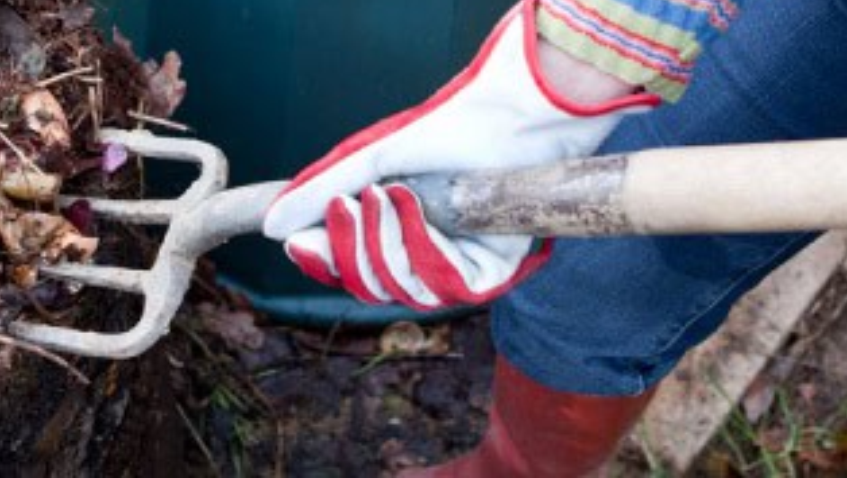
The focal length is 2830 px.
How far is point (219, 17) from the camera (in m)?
1.885
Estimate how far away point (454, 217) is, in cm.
138.3
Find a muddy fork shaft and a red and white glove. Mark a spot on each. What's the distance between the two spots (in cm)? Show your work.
Muddy fork shaft: at (810, 184), depth: about 125.8 cm
Red and white glove: at (424, 144), depth: about 139.4 cm
Offset across the image: about 17.0 cm
Depth offset = 139.4 - 125.8 = 13.6 cm
Total distance = sqrt(offset across the image^2 + depth offset^2) = sqrt(17.0^2 + 13.6^2) = 21.8 cm
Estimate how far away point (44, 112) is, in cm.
160.2
